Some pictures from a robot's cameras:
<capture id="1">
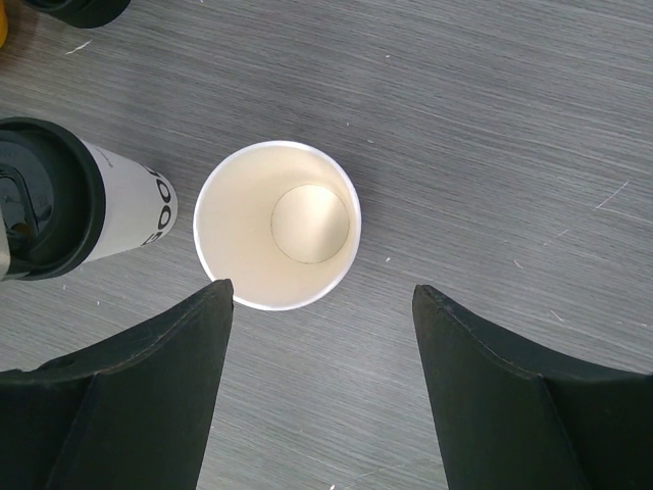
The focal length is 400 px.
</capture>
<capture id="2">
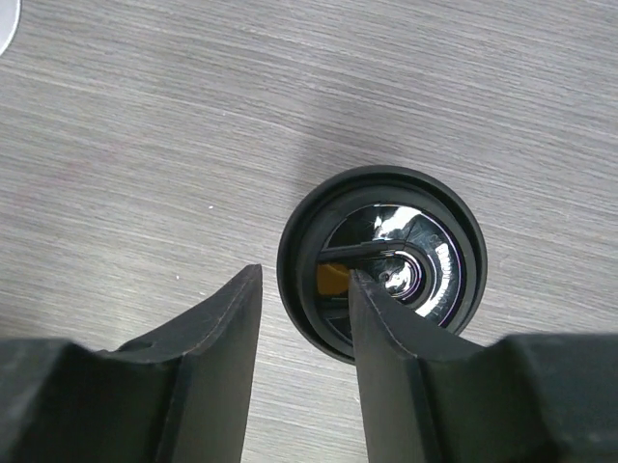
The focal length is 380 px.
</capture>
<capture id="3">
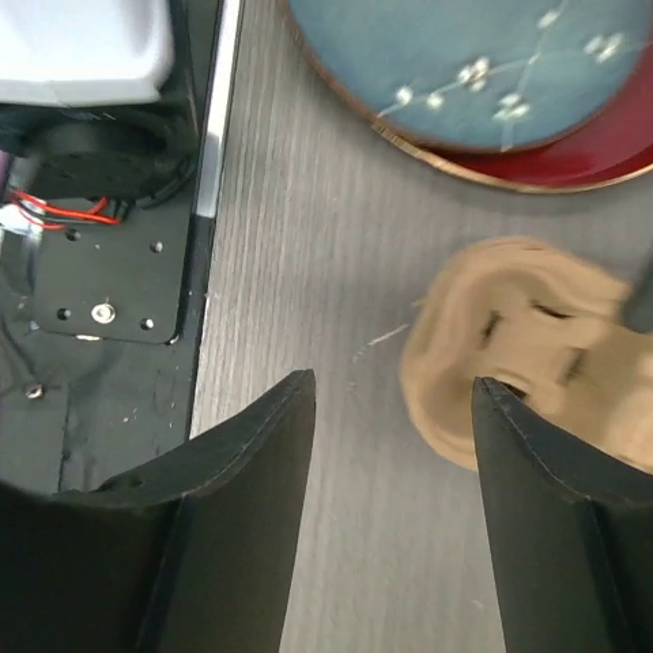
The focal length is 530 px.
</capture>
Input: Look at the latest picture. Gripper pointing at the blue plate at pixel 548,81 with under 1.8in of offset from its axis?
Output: No.
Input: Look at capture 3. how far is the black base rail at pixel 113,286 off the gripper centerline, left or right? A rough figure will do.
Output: 6in left, roughly.
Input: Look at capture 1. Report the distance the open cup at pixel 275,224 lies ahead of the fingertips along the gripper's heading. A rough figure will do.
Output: That'd be 5in.
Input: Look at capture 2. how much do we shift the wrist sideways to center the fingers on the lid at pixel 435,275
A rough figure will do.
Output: Best guess: 2in right.
